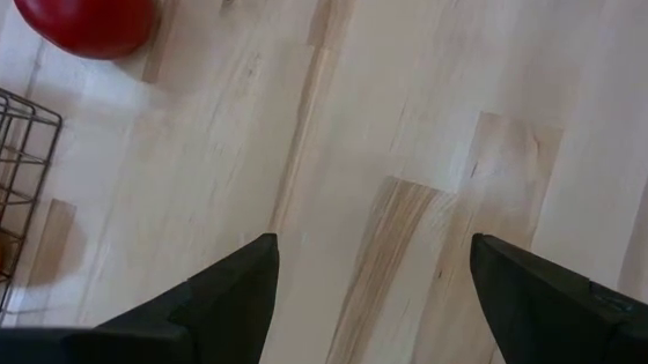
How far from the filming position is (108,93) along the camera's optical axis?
26.3 cm

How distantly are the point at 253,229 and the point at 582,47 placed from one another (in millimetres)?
209

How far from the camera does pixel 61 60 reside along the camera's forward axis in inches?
10.83

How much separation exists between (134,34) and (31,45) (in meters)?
0.105

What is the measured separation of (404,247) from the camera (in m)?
0.206

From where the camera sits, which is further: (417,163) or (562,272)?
(417,163)

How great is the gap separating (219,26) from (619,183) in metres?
0.249

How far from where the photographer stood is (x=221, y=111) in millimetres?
240

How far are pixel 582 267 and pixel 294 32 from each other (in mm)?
208

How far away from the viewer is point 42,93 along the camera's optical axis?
278 millimetres

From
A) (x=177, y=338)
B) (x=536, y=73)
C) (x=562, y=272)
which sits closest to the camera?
(x=177, y=338)

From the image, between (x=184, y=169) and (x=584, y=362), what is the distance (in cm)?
23.0

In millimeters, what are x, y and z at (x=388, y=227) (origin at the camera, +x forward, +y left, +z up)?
(209, -36, -25)

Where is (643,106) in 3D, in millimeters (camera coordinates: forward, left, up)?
(181, -163, 38)

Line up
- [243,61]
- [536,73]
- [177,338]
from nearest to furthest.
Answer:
[177,338], [536,73], [243,61]

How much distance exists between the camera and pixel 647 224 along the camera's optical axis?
17.7 cm

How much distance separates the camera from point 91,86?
267mm

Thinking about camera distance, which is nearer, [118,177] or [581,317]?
[581,317]

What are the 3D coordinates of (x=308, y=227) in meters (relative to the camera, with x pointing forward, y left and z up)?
(0.221, 0.009, -0.027)

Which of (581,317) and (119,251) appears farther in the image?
(119,251)

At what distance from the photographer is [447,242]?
0.201 meters

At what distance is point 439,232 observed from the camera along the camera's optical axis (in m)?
0.202

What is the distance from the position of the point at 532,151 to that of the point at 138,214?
242 mm
